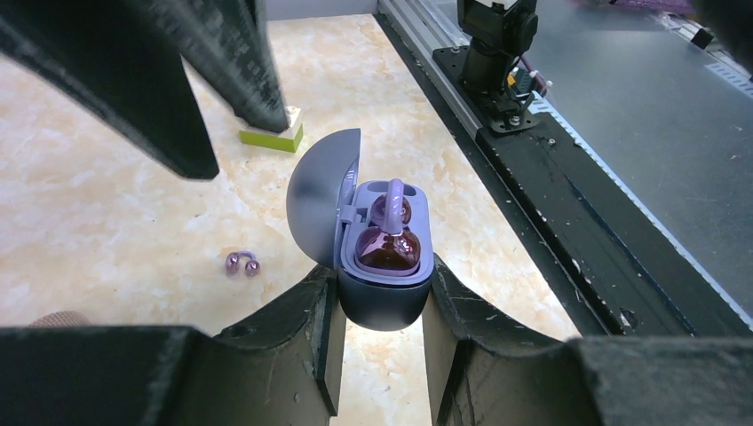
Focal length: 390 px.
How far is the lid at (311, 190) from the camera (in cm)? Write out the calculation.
Physical size ≈ 1.9 cm
Opposite edges: (289, 186), (350, 199)
Size in the image = √((350 − 289)² + (199 − 186)²) = 62 px
Depth = focal length × physical size / size in the image = 390 × 1.9 / 62 = 12.0 cm
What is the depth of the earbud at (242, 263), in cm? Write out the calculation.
Physical size ≈ 3.0 cm
Opposite edges: (225, 263), (258, 263)
Size in the image = 258 − 225 = 33 px
Depth = focal length × physical size / size in the image = 390 × 3.0 / 33 = 35.5 cm
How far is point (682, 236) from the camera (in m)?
0.41
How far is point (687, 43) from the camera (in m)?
0.69
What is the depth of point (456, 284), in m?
0.11
